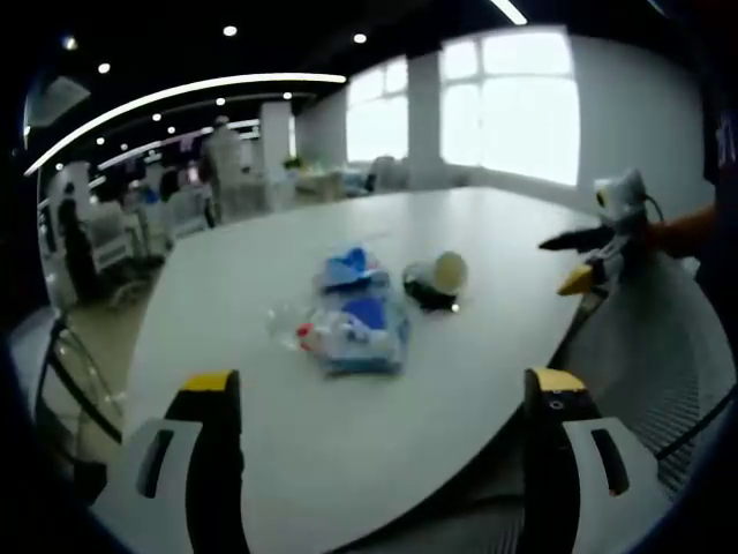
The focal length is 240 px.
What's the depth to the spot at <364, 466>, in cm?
Around 17.5cm.

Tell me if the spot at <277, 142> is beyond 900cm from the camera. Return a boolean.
false

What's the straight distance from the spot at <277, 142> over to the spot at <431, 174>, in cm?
approx 463.3cm

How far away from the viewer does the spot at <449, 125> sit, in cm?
Somewhere near 262.6cm.

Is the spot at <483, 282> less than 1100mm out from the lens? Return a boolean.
true

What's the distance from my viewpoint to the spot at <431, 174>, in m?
Close to 1.789m.

